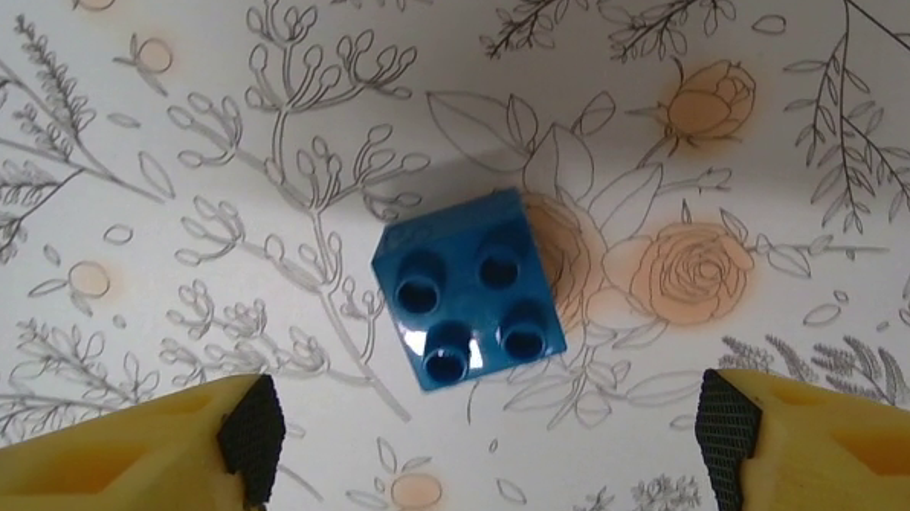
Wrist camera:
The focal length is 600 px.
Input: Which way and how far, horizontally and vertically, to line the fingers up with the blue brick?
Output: left: 0.6 cm; up: 0.6 cm
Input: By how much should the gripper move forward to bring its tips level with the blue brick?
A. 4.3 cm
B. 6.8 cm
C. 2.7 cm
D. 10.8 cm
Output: C
